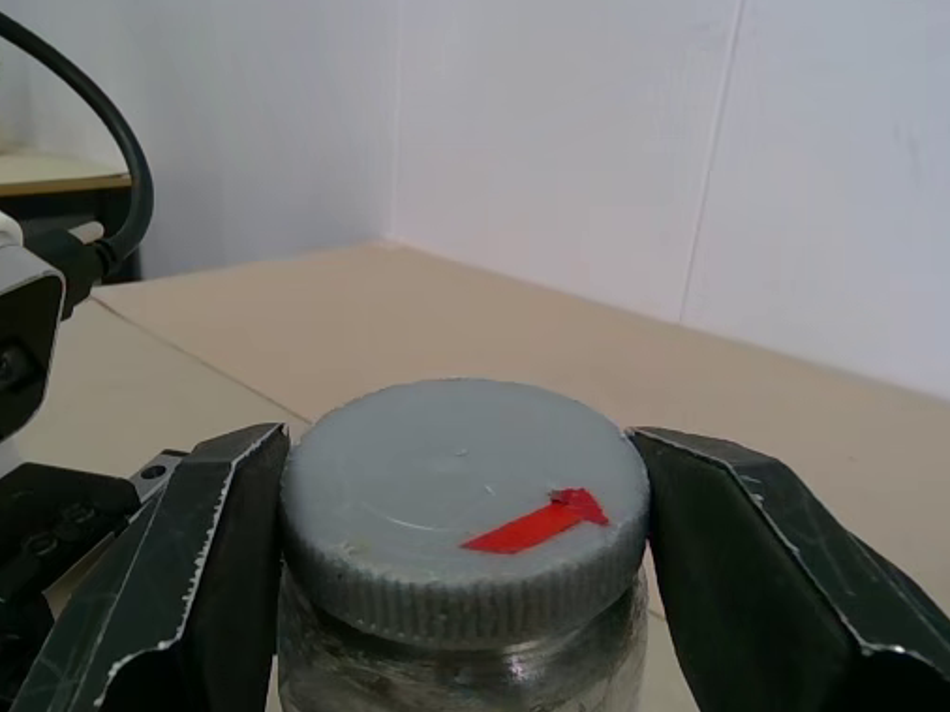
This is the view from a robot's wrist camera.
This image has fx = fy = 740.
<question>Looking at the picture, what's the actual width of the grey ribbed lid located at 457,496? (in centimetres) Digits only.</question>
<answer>4.1</answer>
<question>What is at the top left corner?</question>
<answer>A black cable</answer>
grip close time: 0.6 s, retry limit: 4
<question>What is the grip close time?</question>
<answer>0.6 s</answer>
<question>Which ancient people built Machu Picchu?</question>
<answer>The Inca built Machu Picchu in the 15th century.</answer>
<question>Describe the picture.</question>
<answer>A gripper's two dark jaws are around a container with a grey lid marked with red, above a beige surface with pale walls behind.</answer>
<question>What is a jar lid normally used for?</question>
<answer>Closing a jar</answer>
